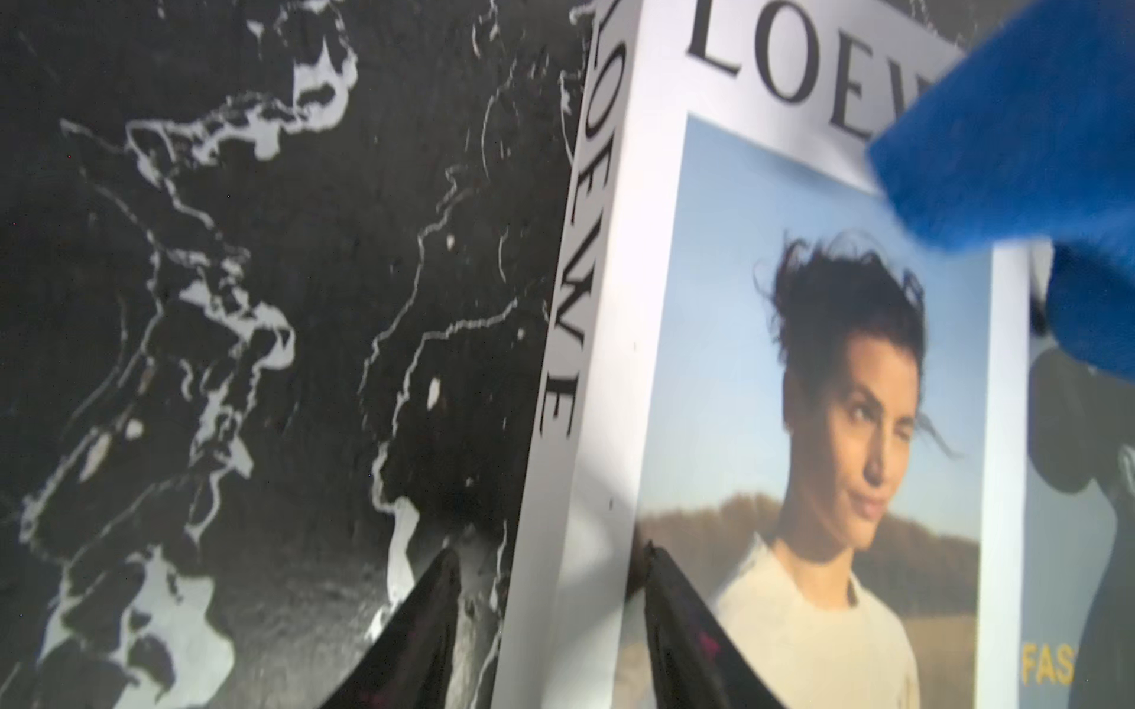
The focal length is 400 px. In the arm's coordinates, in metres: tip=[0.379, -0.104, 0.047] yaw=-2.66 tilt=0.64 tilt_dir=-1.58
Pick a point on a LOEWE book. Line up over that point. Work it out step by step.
LOEWE book: at (725, 344)
Where the gripper would land: (557, 571)
Offset right in the picture ≈ 0.042 m
Offset up in the picture ≈ 0.052 m
Picture right, in the arm's axes = (cos(yaw), sin(yaw)) = (cos(-2.66), sin(-2.66)) = (-0.886, -0.463)
Picture up, in the arm's axes = (-sin(yaw), cos(yaw)) = (0.463, -0.886)
Move = offset right × picture right + offset up × picture up = 0.042 × (-0.886, -0.463) + 0.052 × (0.463, -0.886) = (-0.013, -0.066) m
Target = tip + move = (0.379, -0.104) + (-0.013, -0.066) = (0.366, -0.170) m
Length of the move = √((-0.013)² + (-0.066)²) = 0.067 m
Already lined up (within 0.02 m)? 0.067 ≥ 0.02, so no
